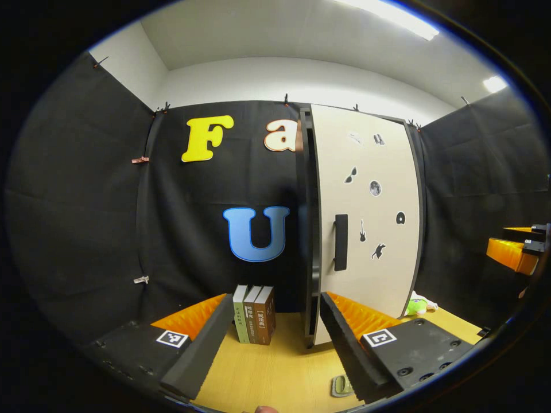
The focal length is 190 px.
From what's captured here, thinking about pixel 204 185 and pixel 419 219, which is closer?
pixel 419 219

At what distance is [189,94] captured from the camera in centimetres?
92.1

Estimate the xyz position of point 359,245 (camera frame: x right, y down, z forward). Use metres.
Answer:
(0.210, 0.109, 0.415)

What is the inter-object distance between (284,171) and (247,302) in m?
0.71

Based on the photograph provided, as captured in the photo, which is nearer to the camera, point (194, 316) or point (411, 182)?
point (194, 316)

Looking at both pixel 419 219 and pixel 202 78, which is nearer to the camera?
pixel 419 219

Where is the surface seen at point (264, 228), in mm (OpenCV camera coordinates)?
(-55, 120, 896)

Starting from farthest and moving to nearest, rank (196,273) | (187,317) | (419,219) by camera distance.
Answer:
1. (196,273)
2. (419,219)
3. (187,317)

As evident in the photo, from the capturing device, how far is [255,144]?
0.93 metres

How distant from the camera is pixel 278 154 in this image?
0.93 meters

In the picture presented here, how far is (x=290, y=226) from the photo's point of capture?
2.956 feet

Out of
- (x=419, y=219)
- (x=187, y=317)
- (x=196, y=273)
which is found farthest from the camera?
(x=196, y=273)

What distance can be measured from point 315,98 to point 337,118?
771 millimetres

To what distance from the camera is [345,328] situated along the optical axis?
3.11 inches

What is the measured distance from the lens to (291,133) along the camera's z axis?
3.135 ft

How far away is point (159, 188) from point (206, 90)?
2.650ft

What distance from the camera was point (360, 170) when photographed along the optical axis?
0.42 metres

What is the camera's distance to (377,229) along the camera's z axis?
0.42 m

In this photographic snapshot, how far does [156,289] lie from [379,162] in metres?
1.13

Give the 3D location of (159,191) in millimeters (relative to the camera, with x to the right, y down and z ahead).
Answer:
(-594, -90, 802)

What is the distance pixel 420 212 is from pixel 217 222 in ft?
2.83

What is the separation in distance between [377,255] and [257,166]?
28.60 inches

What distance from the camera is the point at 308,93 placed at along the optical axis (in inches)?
38.80
